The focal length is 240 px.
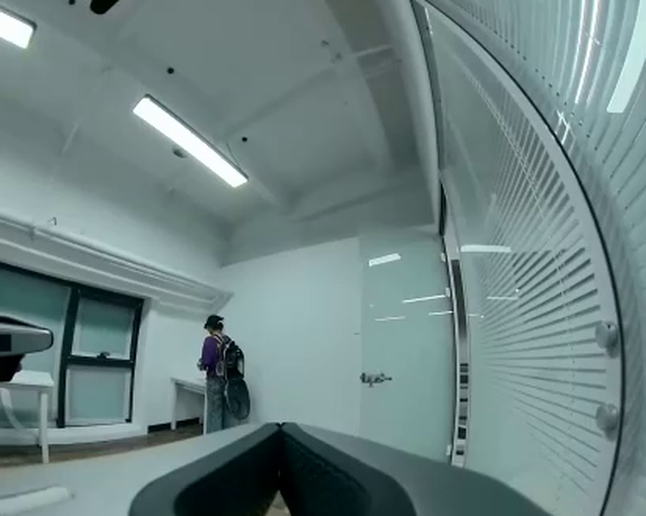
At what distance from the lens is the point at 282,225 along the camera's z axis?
11.748ft

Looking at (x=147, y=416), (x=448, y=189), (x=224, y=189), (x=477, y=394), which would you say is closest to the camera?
(x=477, y=394)

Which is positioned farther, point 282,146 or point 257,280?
point 257,280

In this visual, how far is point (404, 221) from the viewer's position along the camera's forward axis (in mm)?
2848

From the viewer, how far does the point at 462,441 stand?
5.811ft

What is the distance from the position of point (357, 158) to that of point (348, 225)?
877 millimetres

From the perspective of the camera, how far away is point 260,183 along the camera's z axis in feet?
9.726

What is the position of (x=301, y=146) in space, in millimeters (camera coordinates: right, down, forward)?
(-230, -1356, 2811)

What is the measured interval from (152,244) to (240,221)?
1.634 meters

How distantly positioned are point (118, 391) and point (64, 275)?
1.671m

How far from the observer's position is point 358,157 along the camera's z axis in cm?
304.9

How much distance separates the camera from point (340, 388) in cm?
226.8

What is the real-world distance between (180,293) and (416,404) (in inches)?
126.84

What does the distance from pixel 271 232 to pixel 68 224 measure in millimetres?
2707

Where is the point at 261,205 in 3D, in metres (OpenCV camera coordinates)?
(-0.954, -0.863, 3.734)

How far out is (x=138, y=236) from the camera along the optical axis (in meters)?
2.502

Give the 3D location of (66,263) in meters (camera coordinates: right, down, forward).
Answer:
(-2.543, -0.097, 1.559)

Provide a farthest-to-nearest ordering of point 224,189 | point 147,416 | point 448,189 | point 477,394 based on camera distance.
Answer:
point 224,189 > point 147,416 > point 448,189 > point 477,394

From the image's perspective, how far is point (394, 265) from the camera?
6.961ft

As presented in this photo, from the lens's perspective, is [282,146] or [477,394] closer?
[477,394]

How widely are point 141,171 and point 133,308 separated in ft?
6.341

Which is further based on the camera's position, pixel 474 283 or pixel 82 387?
pixel 82 387

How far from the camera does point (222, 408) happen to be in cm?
210.0
